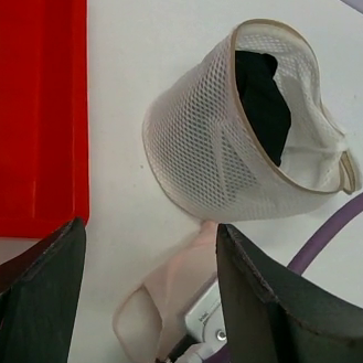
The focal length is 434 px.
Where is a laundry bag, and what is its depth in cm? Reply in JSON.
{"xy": [207, 148], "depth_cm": 38.1}
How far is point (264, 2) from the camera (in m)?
0.65
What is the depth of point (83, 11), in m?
0.36
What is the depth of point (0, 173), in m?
0.36
